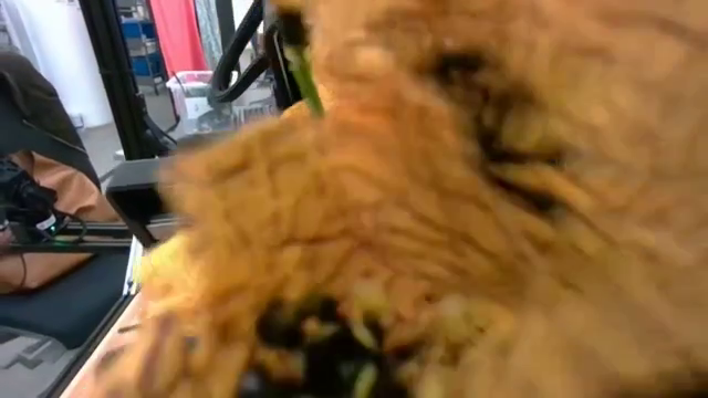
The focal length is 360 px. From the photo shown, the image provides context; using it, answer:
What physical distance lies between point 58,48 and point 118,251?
396.8 cm

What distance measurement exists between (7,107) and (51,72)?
3.078m

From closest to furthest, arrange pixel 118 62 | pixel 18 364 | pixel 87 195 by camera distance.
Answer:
pixel 118 62
pixel 18 364
pixel 87 195

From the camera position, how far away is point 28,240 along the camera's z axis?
67.5cm

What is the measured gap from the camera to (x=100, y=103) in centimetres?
383.9

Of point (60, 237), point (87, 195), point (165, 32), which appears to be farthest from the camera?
point (165, 32)

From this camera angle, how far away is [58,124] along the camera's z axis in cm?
121.6

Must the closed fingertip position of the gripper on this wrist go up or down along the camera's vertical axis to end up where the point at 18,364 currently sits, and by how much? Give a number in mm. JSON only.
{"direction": "down", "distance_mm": 412}

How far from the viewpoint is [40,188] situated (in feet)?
2.230

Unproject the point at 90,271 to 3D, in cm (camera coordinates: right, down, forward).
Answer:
(-82.6, 22.0, 109.2)

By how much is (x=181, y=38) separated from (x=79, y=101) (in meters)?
1.453

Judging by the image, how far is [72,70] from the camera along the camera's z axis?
353.3 cm

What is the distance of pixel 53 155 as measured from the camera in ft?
3.945

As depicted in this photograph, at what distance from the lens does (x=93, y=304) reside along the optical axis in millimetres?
978

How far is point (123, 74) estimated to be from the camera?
21.39 inches

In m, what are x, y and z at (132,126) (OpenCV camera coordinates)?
(-0.365, -0.118, 0.573)

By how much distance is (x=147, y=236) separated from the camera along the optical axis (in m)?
0.143

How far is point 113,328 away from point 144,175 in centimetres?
53.1

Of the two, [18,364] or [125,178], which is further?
[18,364]

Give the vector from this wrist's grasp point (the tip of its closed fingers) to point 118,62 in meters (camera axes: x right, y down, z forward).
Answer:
(-0.372, -0.226, 0.426)

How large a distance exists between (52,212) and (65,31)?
394.6cm

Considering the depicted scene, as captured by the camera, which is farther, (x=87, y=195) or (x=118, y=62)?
(x=87, y=195)

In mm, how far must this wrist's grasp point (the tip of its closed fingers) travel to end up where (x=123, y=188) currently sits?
98

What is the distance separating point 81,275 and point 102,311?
190mm

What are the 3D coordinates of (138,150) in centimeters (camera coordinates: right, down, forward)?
(-36.5, -8.2, 59.1)
